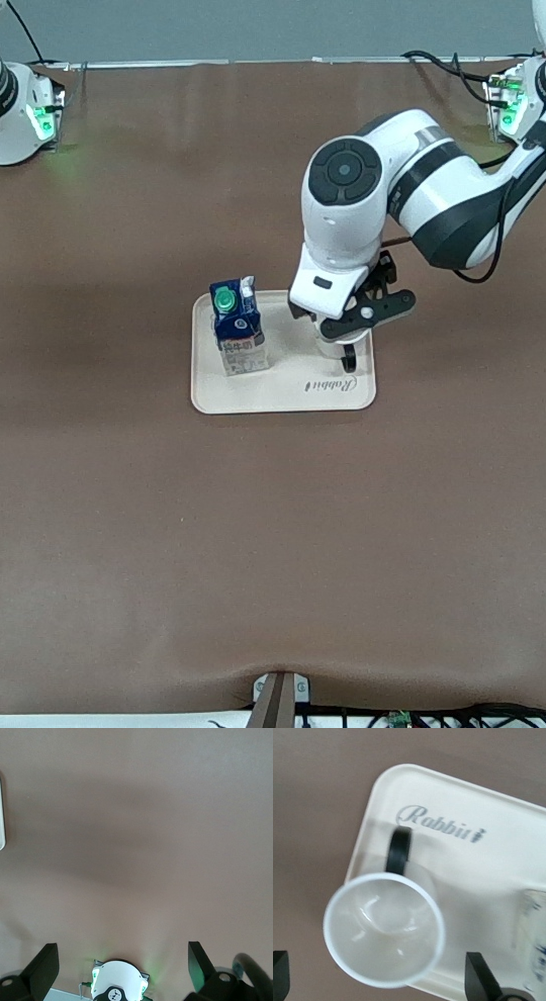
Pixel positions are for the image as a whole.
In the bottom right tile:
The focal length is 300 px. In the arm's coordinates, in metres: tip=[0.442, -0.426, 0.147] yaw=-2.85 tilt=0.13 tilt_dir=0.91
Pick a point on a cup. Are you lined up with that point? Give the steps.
Cup: pixel (382, 929)
Where the gripper would land: (400, 891)
Error right in the picture ≈ -0.020 m
Error up in the picture ≈ -0.043 m
Picture right, in the arm's axes = (cos(yaw), sin(yaw)) = (cos(-2.85), sin(-2.85)) = (-0.958, -0.287)
Picture up, in the arm's axes = (-sin(yaw), cos(yaw)) = (0.287, -0.958)
Move = error right × picture right + error up × picture up = -0.020 × (-0.958, -0.287) + (-0.043) × (0.287, -0.958) = (0.007, 0.047) m
Target = tip + move = (0.442, -0.426) + (0.007, 0.047) = (0.449, -0.379) m
Distance to move = √(0.007² + 0.047²) = 0.048 m
Lined up (within 0.02 m)? 0.048 ≥ 0.02, so no
